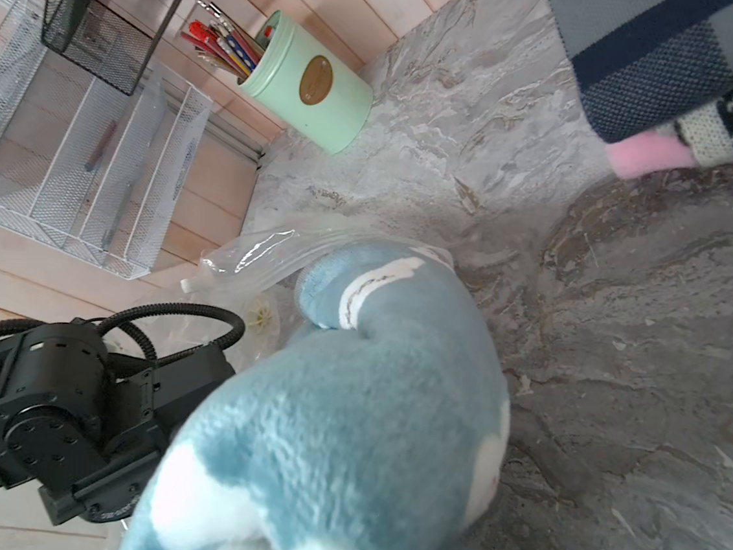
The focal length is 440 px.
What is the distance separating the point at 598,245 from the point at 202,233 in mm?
707

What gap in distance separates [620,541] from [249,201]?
0.806 metres

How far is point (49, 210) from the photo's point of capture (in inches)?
24.17

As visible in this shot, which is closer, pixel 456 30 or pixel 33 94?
pixel 456 30

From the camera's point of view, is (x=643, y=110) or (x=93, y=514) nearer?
(x=643, y=110)

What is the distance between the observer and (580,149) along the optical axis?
1.092 feet

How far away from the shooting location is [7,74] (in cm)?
59.8

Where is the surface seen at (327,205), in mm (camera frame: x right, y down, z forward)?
(-58, -89, 600)

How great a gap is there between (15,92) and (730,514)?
859mm

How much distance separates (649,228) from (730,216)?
0.037 metres

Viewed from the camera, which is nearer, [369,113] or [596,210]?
[596,210]

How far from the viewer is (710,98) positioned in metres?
0.215

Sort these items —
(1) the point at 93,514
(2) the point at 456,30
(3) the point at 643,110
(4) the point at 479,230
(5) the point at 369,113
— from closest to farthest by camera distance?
(3) the point at 643,110
(1) the point at 93,514
(4) the point at 479,230
(2) the point at 456,30
(5) the point at 369,113

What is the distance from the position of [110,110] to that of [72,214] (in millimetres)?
178

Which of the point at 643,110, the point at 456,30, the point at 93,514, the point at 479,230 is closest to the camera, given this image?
the point at 643,110

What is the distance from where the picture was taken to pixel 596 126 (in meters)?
0.240

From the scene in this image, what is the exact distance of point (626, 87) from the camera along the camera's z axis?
22.7cm

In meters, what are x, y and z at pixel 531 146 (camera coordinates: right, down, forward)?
(0.133, -0.098, 0.367)

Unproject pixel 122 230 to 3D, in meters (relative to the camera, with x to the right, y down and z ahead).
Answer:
(-0.402, -0.068, 0.682)

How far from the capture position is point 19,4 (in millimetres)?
619

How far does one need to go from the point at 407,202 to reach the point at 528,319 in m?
0.195

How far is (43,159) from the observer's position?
0.623m

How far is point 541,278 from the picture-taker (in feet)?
1.045
